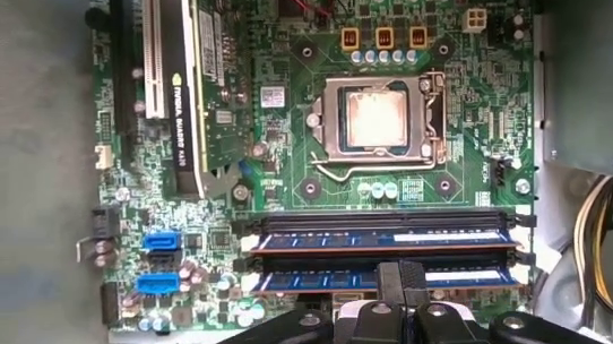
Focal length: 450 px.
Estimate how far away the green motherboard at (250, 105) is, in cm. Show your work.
Physical size ≈ 24.3 cm
Endpoints: (96, 108), (531, 101)
Size in pixels = √((531 - 96)² + (108 - 101)²) = 435 px
Distance from the camera = focal length · physical size / size in pixels = 450 · 24.3 / 435 = 25.1 cm
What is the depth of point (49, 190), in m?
0.22
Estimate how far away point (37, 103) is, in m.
0.21
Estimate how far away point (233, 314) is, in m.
0.25
